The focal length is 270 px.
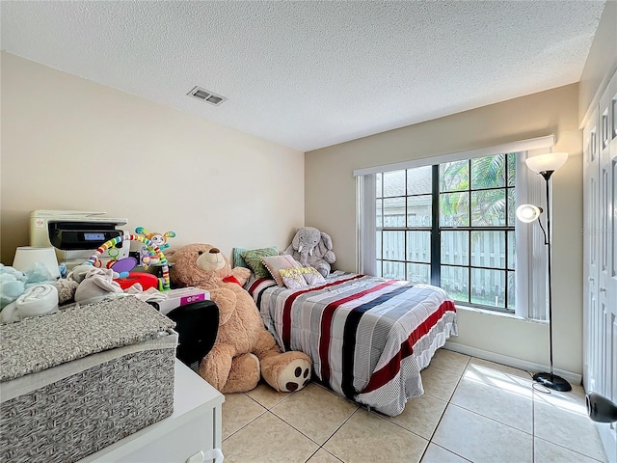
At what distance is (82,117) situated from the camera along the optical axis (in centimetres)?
201

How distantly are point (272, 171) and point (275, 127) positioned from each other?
61cm

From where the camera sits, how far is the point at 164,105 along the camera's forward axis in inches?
95.8

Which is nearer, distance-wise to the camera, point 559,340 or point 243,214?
point 559,340

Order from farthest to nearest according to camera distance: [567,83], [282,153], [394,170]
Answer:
[282,153] > [394,170] > [567,83]

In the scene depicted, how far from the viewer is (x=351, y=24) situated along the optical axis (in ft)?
4.97

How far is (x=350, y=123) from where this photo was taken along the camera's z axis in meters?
2.89

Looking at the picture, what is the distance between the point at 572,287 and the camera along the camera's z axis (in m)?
2.13

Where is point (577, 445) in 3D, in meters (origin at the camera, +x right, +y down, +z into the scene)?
(1.52, 1.21, 1.50)

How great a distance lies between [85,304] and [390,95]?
2.45m

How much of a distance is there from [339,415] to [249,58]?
2469 mm

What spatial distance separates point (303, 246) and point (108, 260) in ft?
6.80

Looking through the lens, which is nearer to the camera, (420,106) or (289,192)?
(420,106)

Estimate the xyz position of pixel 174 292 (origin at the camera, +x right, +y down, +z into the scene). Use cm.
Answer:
(-82, 38, 163)

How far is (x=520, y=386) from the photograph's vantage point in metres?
2.06

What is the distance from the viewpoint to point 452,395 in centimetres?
196

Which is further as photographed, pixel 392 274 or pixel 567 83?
pixel 392 274

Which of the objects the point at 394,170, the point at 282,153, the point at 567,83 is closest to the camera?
the point at 567,83

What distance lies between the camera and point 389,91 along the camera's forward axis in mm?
2215

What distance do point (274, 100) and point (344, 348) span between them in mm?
2139

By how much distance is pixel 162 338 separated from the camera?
570 mm

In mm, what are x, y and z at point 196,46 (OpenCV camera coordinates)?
(-711, -1169, 1682)

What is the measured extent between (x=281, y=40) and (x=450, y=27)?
1.00 metres
